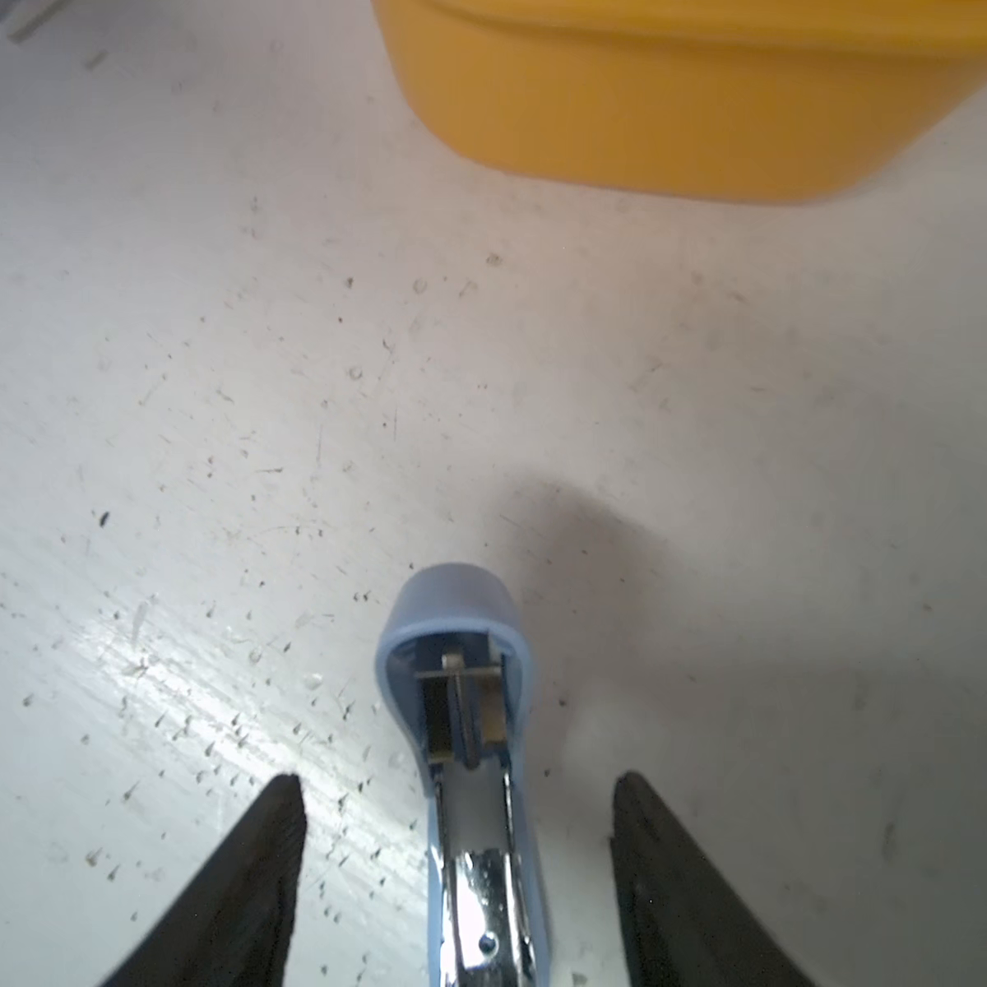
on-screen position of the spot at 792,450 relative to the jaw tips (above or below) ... above
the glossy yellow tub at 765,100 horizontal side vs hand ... right
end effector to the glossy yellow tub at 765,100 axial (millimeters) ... 63
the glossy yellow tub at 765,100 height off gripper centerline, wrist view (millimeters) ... up by 101
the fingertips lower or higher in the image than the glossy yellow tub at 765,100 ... lower
